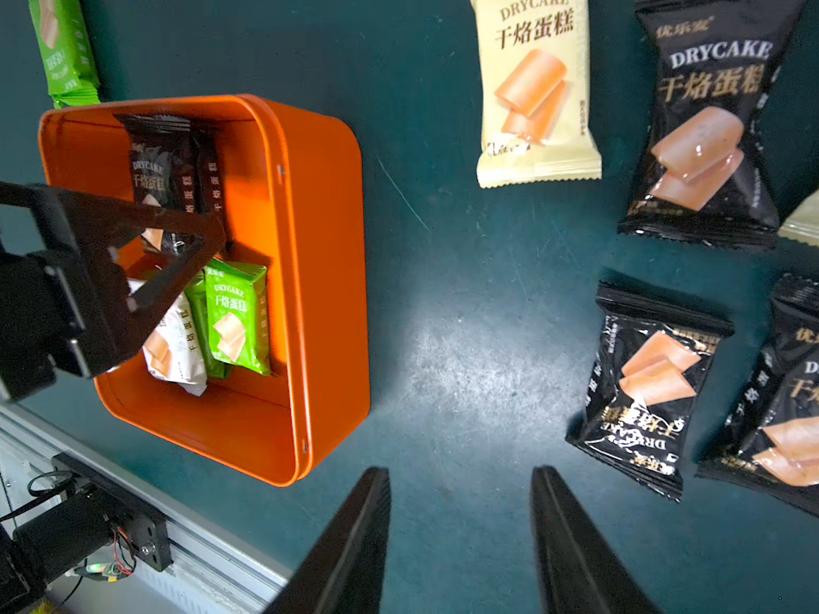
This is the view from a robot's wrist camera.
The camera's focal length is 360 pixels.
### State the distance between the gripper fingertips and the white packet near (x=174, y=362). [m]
It's 0.250 m.

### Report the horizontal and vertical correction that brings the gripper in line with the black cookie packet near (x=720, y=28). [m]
0.085 m right and 0.108 m up should do it.

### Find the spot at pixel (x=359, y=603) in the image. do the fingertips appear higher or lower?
The fingertips are higher in the image.

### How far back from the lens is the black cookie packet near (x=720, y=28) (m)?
Depth: 0.117 m.

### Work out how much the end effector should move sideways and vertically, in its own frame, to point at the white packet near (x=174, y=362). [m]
The sideways and vertical offset from the gripper's axis to the white packet near (x=174, y=362) is 0.197 m left and 0.065 m down.

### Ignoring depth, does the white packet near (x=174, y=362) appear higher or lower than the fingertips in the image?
The white packet near (x=174, y=362) is higher in the image.

